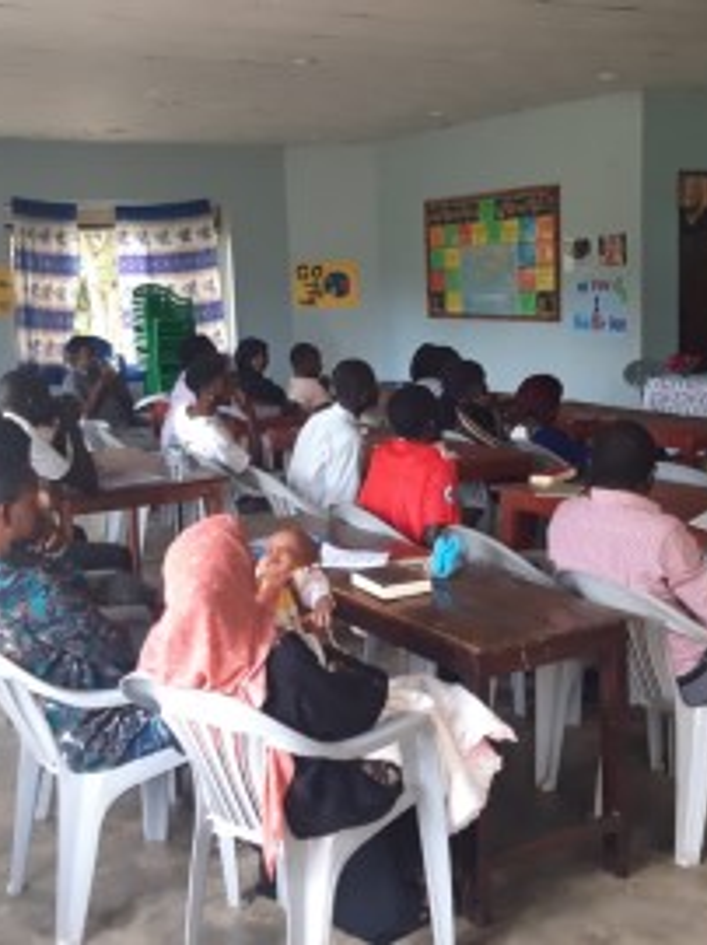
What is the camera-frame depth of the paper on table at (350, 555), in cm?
323.4
